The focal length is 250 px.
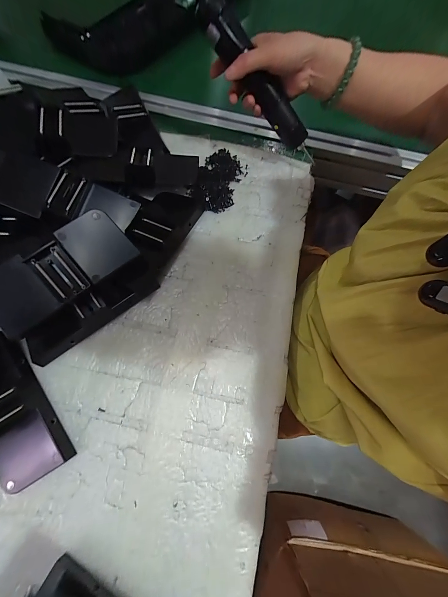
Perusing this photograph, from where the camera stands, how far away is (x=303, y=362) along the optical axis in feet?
1.295

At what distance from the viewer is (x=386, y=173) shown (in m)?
0.454

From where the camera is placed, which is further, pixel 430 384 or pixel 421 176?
pixel 421 176

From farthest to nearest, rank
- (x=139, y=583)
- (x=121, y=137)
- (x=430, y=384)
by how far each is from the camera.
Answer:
(x=121, y=137) > (x=139, y=583) > (x=430, y=384)

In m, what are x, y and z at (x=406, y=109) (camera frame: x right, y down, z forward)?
(0.237, -0.246, 0.324)

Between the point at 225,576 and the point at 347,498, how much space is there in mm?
1001

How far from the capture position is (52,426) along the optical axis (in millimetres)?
281

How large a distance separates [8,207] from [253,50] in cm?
34.8

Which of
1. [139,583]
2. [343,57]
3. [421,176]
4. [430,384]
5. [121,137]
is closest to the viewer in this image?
[430,384]

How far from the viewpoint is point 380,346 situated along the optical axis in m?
0.204

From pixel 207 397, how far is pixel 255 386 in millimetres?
60

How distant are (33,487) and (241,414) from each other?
0.233 meters

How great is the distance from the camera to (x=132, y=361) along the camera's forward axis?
313 millimetres

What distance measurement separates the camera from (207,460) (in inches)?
11.29

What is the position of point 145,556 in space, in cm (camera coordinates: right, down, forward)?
(-7.8, 25.8, 25.7)

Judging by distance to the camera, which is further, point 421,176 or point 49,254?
point 49,254

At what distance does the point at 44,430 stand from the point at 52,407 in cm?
2.5

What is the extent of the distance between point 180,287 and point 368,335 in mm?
230

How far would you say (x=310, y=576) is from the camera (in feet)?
1.914

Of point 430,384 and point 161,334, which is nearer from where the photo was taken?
point 430,384

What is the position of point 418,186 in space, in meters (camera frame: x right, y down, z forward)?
(0.163, -0.094, 0.211)

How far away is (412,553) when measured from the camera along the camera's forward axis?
0.718 metres

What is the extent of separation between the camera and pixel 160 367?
12.33 inches
